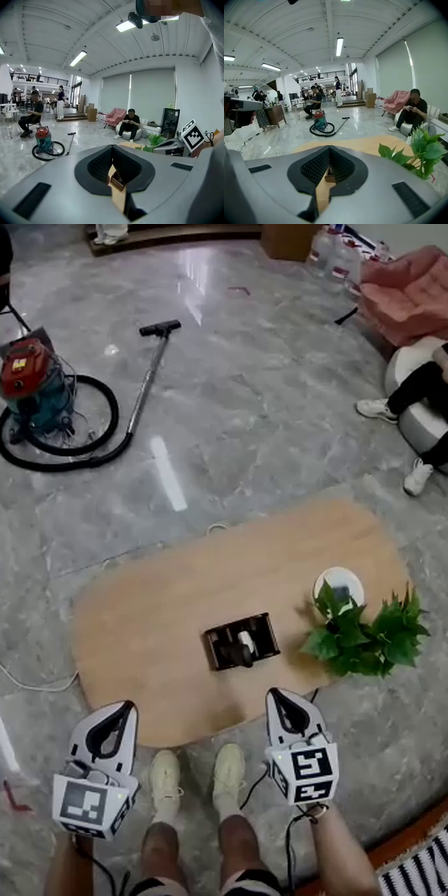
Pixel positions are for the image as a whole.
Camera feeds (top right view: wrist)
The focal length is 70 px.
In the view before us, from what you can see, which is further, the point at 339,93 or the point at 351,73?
the point at 351,73

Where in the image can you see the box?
(329, 176)

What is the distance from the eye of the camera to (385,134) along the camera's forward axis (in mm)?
1206

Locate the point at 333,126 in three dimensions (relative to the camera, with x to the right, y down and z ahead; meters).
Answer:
(-0.059, 0.389, 1.673)

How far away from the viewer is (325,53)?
2.587 m

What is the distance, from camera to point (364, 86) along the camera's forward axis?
411.4 cm

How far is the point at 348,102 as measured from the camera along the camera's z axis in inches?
155.04

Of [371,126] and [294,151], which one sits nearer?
[294,151]

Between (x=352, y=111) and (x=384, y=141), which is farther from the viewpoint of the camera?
(x=352, y=111)

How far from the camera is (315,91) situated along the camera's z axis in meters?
2.194

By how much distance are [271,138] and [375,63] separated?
16.187 feet

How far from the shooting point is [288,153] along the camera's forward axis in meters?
0.869

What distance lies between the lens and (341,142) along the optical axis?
551 mm

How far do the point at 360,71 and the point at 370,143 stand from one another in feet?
16.363

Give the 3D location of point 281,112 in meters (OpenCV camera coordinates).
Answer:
(-1.955, 0.017, 1.929)

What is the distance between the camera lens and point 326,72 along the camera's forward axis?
5.090m

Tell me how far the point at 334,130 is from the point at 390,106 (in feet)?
5.646

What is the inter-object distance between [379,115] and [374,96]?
1.161 m
